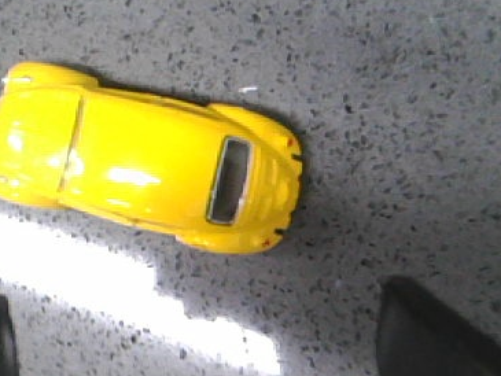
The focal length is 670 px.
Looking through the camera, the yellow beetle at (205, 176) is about 19.9 centimetres away.
